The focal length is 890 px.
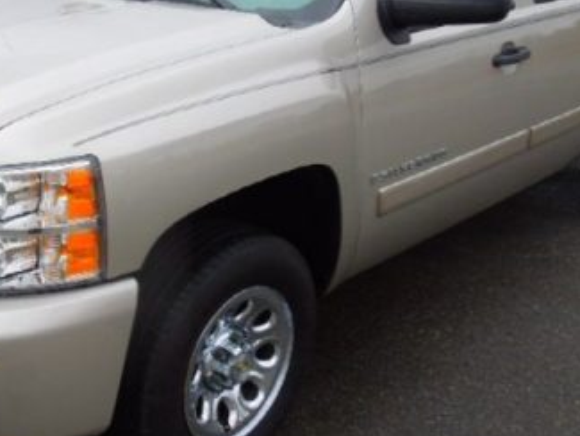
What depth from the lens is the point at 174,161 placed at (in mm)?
2174

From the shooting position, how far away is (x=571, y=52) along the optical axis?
4.05m

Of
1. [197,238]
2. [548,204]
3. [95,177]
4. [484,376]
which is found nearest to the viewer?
[95,177]

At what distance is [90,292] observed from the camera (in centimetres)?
204

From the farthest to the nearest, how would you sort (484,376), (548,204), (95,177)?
(548,204)
(484,376)
(95,177)

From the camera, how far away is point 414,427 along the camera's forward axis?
3.05 meters

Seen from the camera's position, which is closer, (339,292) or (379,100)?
(379,100)

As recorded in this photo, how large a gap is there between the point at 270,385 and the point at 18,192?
1.17m

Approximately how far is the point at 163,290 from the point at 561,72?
94.2 inches

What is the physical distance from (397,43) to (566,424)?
1.39 meters

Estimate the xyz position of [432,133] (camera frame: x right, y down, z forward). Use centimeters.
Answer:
(50, -30, 319)

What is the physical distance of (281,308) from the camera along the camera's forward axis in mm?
2757

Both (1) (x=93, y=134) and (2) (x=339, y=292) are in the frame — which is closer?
(1) (x=93, y=134)

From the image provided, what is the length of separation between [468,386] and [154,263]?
4.99 feet

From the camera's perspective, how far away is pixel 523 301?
13.4 feet

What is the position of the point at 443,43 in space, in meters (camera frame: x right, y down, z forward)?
(0.54, -0.61, 3.18)

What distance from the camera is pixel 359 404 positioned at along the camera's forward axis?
3162mm

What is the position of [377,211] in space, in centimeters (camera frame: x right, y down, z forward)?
(29, -2, 302)

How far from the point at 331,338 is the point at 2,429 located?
5.97ft

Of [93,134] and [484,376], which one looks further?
[484,376]

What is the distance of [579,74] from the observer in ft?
13.6

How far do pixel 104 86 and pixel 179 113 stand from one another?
8.0 inches

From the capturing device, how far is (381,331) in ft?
12.2
